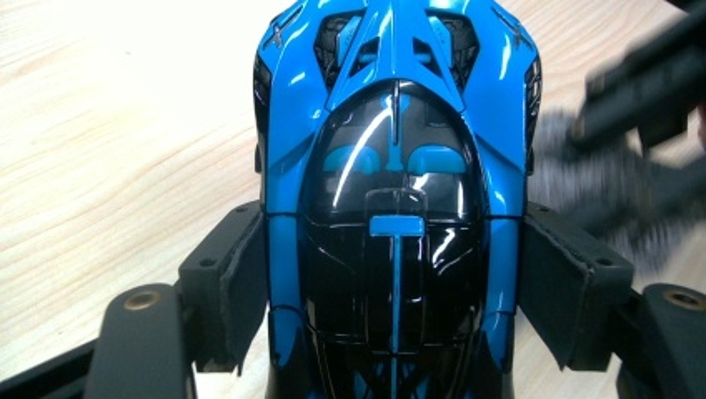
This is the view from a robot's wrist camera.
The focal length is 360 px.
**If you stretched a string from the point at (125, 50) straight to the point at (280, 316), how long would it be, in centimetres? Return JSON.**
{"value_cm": 26.9}

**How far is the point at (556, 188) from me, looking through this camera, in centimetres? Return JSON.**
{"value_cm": 15.1}

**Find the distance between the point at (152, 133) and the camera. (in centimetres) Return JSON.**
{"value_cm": 23.1}

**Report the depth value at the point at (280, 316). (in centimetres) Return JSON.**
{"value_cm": 7.9}

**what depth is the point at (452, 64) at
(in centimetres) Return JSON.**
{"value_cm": 7.7}

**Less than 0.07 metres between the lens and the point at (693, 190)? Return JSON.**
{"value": false}

